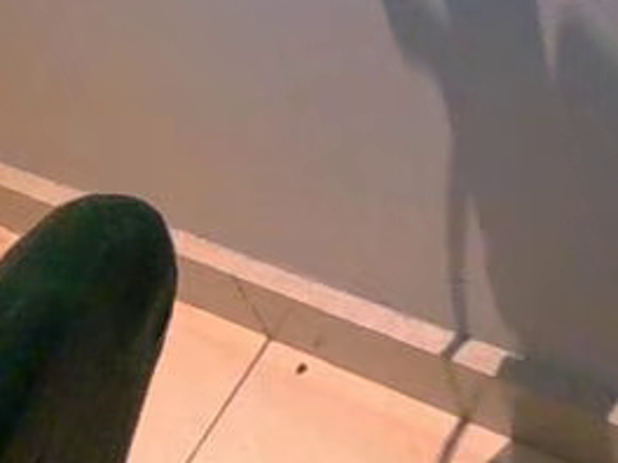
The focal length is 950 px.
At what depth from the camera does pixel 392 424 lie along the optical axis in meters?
0.729

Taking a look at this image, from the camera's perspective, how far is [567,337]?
1.864 feet

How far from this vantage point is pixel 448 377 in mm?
682

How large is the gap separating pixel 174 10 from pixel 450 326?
288 mm

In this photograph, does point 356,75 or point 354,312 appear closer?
point 356,75

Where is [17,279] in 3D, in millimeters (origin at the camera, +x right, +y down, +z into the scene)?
(-25, 4, 82)

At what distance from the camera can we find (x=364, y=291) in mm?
679

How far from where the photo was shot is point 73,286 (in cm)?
8.2

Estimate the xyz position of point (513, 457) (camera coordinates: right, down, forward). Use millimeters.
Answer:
(151, 167, 688)

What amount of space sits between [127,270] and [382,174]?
0.436m

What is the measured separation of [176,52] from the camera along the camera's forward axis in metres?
0.533

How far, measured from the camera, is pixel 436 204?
51.7 centimetres

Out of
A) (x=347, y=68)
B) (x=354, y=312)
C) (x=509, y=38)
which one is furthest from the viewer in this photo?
(x=354, y=312)

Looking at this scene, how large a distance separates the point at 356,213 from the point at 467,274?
0.078 metres

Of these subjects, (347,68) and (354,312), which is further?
(354,312)

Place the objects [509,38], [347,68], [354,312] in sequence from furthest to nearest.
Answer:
[354,312], [347,68], [509,38]

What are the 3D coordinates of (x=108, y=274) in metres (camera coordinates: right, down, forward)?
(-0.018, 0.004, 0.087)

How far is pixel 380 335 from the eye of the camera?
2.274 feet

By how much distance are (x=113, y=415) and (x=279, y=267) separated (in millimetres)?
642

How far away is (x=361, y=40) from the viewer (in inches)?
17.12

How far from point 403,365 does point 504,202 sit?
0.262 m

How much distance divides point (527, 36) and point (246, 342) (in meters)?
0.486
